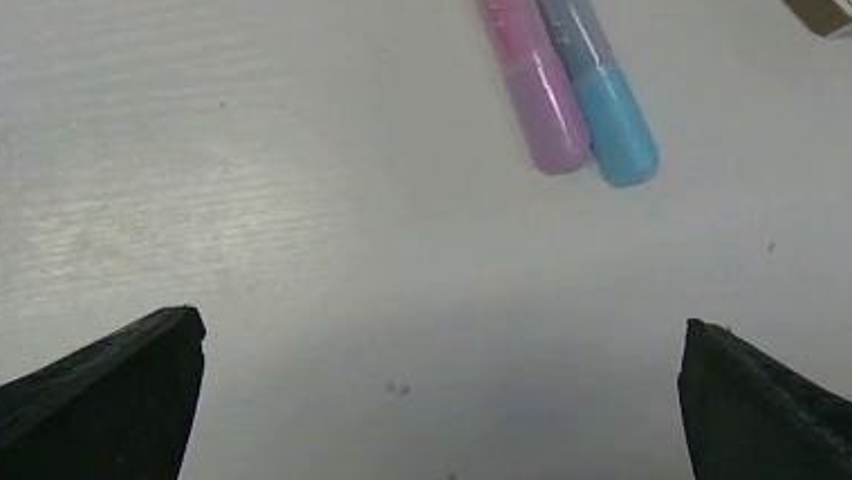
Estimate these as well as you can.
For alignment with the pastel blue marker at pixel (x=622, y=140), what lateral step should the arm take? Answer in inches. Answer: Right by 2.5 inches
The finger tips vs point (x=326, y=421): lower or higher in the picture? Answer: Higher
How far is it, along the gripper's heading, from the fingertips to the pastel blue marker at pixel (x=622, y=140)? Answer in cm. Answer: Around 16.2 centimetres
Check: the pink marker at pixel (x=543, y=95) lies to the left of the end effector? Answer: Nope
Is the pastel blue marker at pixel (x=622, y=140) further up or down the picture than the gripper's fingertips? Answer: Up
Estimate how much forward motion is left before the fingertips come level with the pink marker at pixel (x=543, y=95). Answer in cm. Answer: Around 17.3 centimetres
